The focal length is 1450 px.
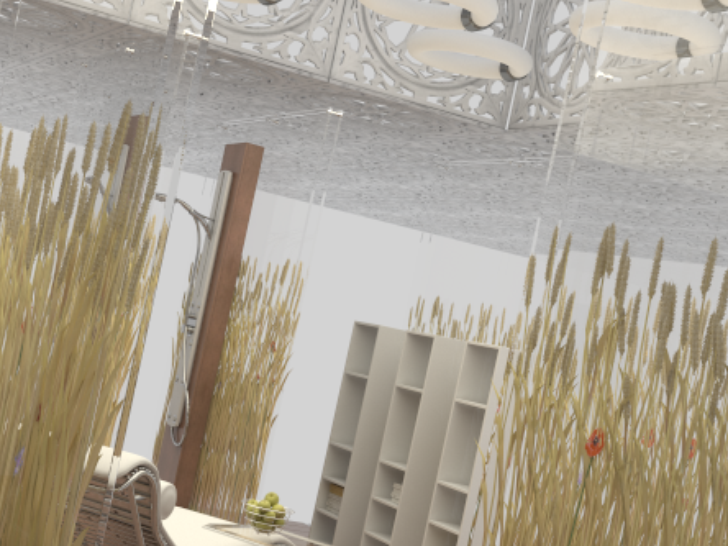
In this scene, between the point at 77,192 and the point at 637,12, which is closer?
the point at 77,192

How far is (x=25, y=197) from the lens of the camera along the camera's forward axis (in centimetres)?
367

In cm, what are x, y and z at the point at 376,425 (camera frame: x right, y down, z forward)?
(7, 96, 917)

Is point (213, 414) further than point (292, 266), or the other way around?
point (213, 414)

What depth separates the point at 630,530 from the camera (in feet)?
10.8

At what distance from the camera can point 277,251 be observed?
336 inches

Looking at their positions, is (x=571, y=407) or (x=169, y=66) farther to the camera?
(x=571, y=407)

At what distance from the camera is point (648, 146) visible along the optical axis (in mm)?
3532

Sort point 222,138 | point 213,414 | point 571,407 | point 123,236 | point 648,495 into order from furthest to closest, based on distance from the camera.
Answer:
point 222,138 > point 213,414 > point 571,407 > point 648,495 > point 123,236

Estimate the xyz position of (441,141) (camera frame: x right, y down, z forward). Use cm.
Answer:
(52, -89, 1010)

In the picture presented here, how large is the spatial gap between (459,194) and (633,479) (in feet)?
20.0

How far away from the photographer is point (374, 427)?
9.17 meters

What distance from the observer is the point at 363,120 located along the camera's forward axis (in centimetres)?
980

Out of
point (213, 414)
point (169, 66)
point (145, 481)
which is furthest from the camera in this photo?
point (213, 414)

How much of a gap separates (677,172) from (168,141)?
120 centimetres

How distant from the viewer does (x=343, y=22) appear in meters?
8.62

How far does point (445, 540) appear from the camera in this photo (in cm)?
820

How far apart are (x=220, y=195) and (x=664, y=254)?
5.90 m

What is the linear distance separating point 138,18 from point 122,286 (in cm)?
61

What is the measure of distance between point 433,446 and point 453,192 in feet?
5.80

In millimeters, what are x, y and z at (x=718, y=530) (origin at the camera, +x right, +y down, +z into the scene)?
(723, 529, 3041)

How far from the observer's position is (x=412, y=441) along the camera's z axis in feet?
27.9

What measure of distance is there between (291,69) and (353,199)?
6640 millimetres
